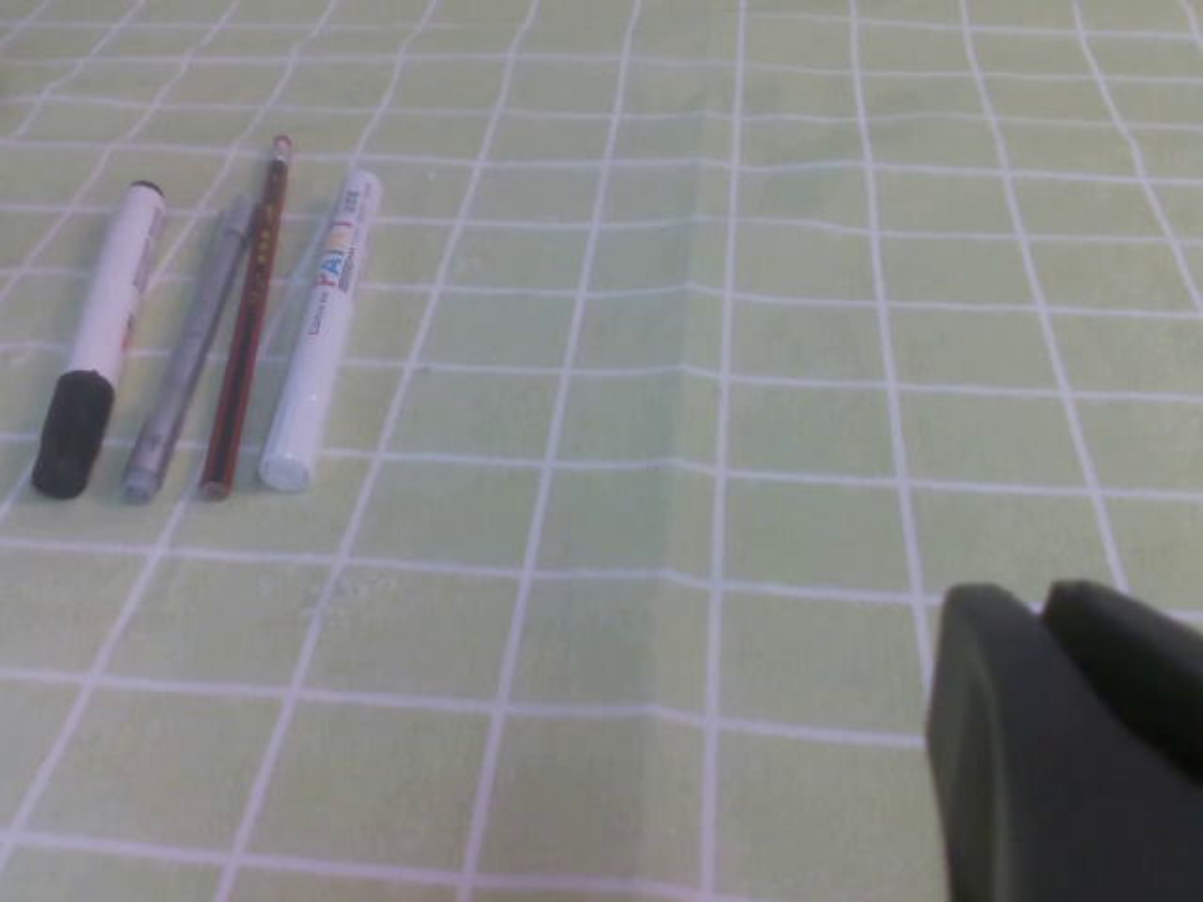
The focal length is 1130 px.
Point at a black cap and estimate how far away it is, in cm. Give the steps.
Position in the image: (81, 404)
Opposite edges: (43, 425), (99, 442)
Span in the image = √((99 - 43)² + (442 - 425)²) = 59 px
Actual span ≈ 1.6 cm
Depth = focal length · actual span / span in the image = 1130 · 1.6 / 59 = 30.6 cm
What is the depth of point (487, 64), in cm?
48.6
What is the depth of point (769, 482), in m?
0.303
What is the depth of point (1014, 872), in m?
0.063
